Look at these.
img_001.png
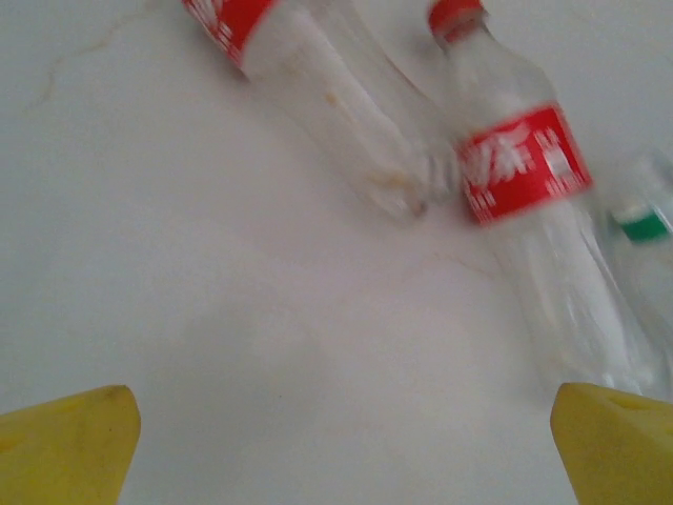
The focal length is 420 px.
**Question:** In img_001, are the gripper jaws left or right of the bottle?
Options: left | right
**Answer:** left

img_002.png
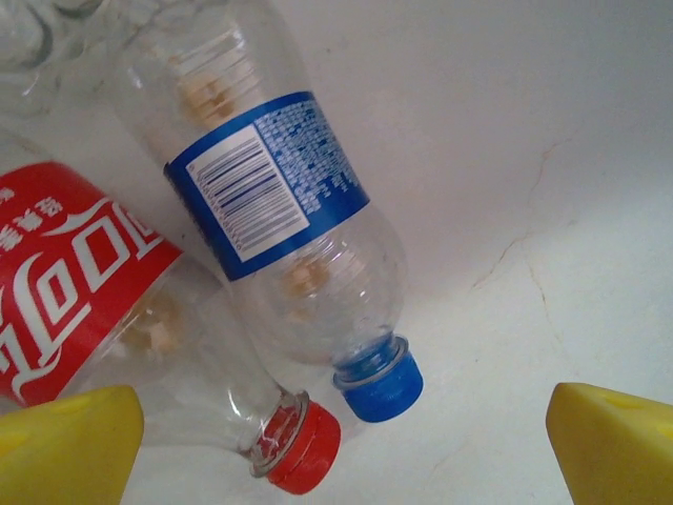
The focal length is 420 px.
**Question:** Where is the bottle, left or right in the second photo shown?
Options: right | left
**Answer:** left

